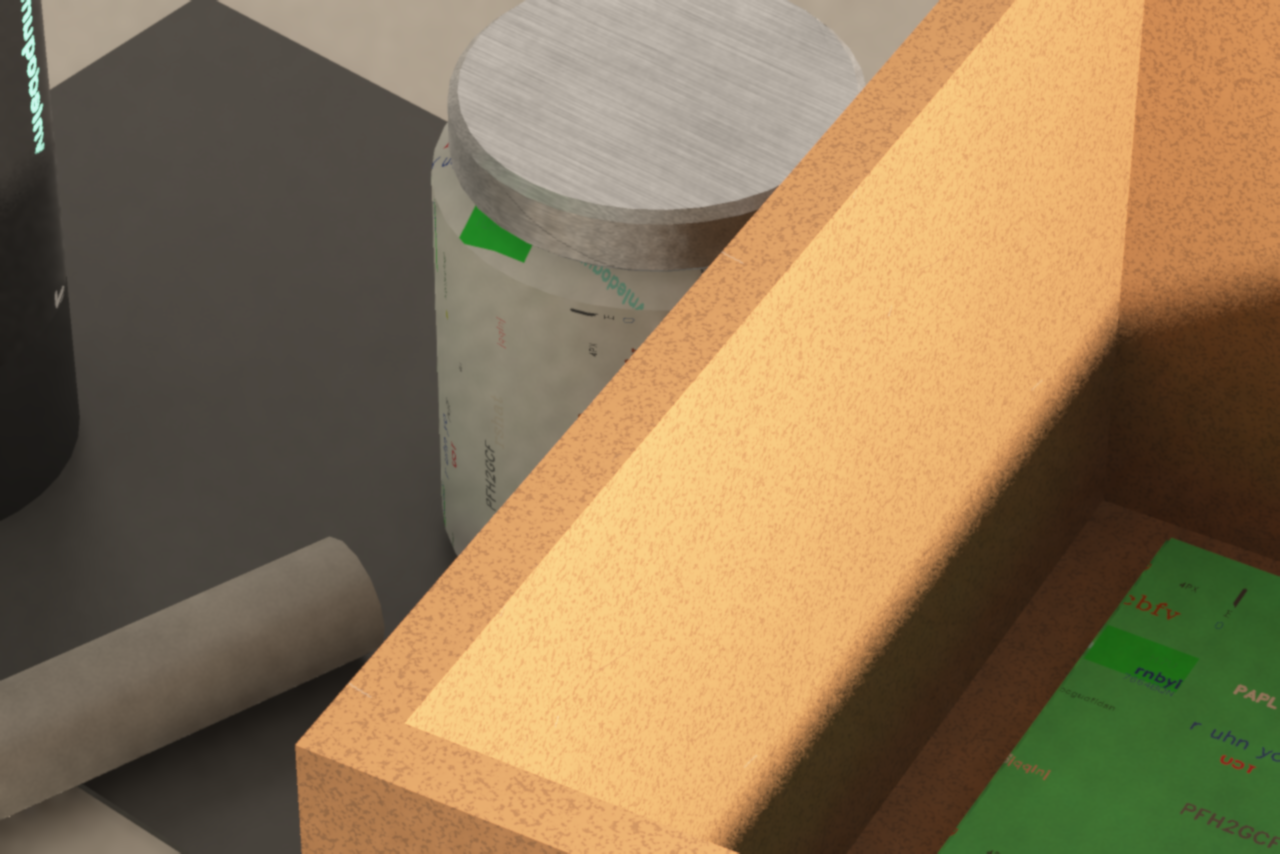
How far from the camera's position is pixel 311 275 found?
110.1 centimetres

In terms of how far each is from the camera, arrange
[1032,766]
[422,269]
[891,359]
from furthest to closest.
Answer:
[422,269] > [1032,766] > [891,359]

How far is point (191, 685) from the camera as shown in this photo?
972 mm

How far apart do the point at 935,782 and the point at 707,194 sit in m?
0.128

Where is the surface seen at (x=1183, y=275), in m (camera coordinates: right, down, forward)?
(0.109, -0.030, 0.992)

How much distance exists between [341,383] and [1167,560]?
0.615ft

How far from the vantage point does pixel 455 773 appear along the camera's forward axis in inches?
29.06

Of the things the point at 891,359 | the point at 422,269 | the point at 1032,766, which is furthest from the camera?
the point at 422,269

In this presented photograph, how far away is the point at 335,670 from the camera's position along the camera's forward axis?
1.003 meters

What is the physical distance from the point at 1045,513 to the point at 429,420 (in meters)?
0.141

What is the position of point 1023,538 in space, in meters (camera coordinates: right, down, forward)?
(0.077, 0.022, 0.997)

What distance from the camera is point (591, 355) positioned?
954 mm

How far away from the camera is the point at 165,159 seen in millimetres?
1133

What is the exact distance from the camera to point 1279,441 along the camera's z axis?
100.5cm

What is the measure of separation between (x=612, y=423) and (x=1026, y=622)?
23.0 cm

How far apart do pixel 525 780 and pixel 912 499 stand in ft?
0.674

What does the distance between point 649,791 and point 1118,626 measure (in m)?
0.171

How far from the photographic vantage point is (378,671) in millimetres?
755

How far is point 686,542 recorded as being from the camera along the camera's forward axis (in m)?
0.828

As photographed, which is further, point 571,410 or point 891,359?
point 571,410

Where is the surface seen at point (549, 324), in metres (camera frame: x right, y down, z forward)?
(-0.017, -0.020, 0.953)

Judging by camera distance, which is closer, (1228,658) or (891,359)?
(891,359)

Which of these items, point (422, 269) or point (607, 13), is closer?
point (607, 13)
